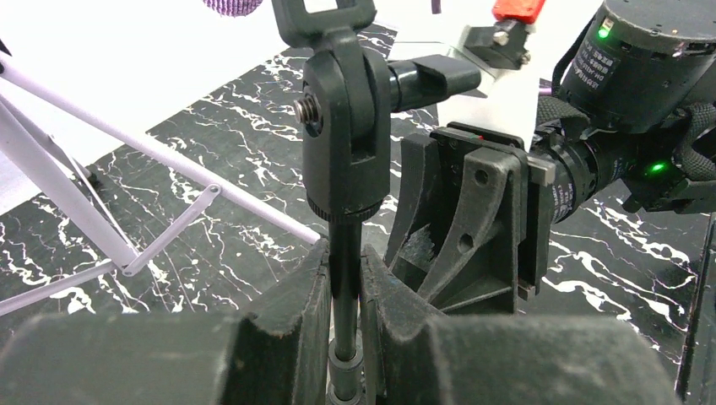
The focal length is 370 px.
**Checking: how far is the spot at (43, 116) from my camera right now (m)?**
That's 0.468 m.

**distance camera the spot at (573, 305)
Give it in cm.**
I'd estimate 36.7 cm.

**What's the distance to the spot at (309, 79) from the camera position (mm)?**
Close to 89 mm.

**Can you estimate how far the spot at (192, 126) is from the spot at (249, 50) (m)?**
0.206 m or so.

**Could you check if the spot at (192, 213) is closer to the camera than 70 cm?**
yep

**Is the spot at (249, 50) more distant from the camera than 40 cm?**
yep

